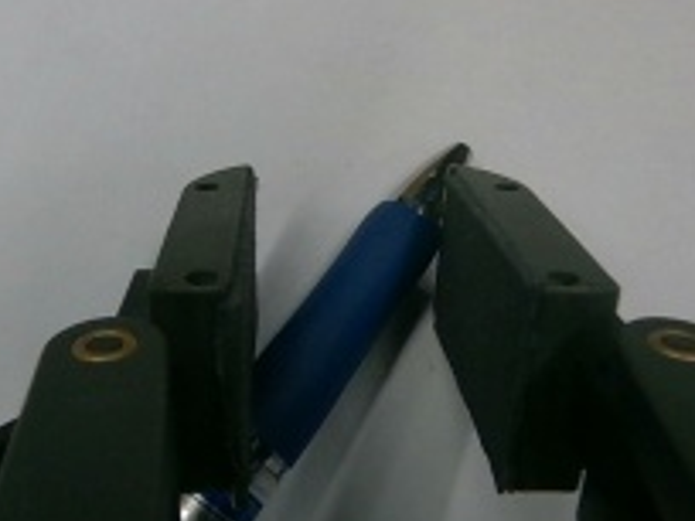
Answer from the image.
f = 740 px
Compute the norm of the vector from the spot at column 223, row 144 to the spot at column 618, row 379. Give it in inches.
Approximately 2.9 inches.
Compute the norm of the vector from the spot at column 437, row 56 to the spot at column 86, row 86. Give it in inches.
Approximately 2.3 inches.
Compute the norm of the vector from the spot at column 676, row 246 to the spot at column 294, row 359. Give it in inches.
Approximately 2.4 inches.
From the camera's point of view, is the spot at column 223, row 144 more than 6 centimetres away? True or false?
true
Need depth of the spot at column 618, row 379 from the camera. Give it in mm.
About 68 millimetres from the camera.
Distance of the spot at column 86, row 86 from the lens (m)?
Maybe 0.122 metres.
